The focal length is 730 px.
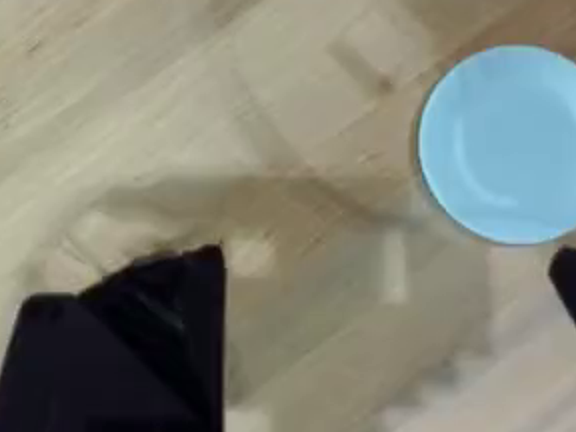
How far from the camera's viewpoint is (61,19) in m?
0.420

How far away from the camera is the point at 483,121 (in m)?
0.433

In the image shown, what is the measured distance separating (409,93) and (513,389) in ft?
0.591

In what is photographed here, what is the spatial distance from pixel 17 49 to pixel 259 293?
0.662ft

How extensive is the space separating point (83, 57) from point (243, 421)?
0.230 meters

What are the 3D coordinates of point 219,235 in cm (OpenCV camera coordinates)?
(-4.0, 1.1, 42.0)

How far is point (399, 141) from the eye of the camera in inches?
17.02

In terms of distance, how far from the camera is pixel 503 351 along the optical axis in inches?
16.92

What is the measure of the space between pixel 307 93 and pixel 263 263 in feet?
0.338

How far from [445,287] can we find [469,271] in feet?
0.055

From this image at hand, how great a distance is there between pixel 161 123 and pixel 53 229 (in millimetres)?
88

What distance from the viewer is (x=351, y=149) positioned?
1.410 feet

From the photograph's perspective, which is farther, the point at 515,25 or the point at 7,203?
the point at 515,25

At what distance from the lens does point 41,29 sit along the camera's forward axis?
1.373 feet

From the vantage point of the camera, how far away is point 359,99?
0.432 m

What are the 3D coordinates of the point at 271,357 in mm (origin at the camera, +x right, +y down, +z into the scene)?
(-10, 81, 418)

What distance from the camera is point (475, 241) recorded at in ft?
1.419

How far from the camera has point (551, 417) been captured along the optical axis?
430 millimetres

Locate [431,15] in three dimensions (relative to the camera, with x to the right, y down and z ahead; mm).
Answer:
(84, -119, 439)
